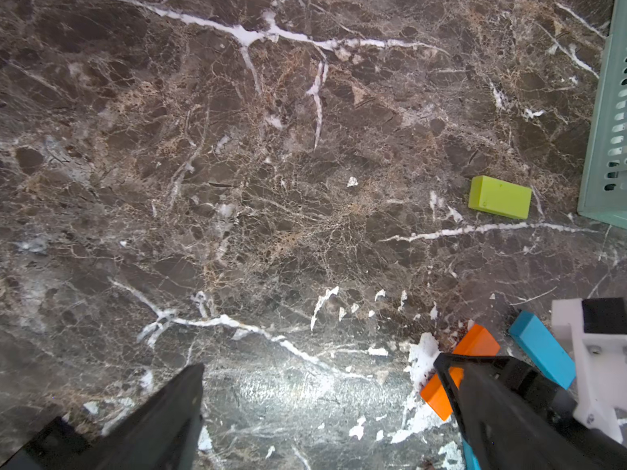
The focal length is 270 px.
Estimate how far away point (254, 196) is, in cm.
22.6
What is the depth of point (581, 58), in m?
0.31
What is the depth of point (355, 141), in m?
0.25
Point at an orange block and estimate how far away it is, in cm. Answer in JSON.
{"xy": [479, 343], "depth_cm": 26.2}
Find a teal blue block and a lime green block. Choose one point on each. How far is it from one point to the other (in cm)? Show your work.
Teal blue block: pixel (530, 333), depth ≈ 27.8 cm
Lime green block: pixel (500, 198), depth ≈ 26.7 cm
Gap across the image ≈ 13.5 cm
Depth gap = 27.8 - 26.7 = 1.1 cm
Distance = sqrt(gap across the image^2 + depth gap^2) = sqrt(13.5^2 + 1.1^2) = 13.5 cm
